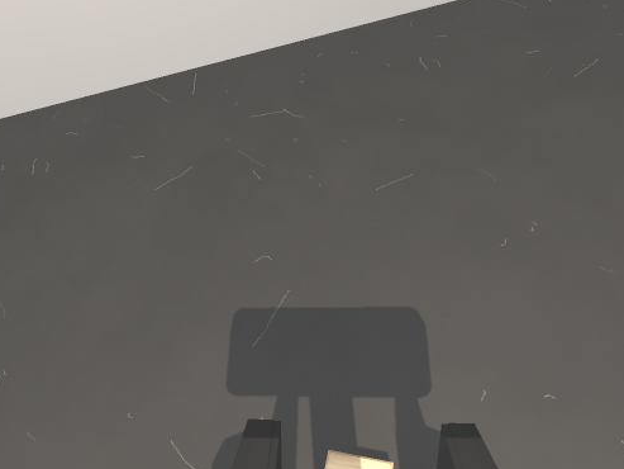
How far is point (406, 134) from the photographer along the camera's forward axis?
360 millimetres

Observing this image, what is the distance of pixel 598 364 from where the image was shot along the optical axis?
0.803 feet

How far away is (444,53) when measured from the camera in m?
0.41

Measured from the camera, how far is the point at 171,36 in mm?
582

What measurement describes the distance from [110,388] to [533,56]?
0.36 m

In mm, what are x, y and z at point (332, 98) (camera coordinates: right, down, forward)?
(15, -99, 395)

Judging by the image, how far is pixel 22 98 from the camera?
23.32 inches

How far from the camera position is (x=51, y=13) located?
0.54 m

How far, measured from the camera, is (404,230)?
309mm

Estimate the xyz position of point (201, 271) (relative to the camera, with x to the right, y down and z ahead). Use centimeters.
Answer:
(-6.3, 2.1, 30.9)

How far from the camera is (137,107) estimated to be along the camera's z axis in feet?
1.38

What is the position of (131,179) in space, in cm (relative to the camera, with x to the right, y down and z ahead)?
(-12.4, -3.7, 36.8)

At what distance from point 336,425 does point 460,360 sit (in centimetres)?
6.6

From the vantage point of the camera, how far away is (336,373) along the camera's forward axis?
25.9 cm
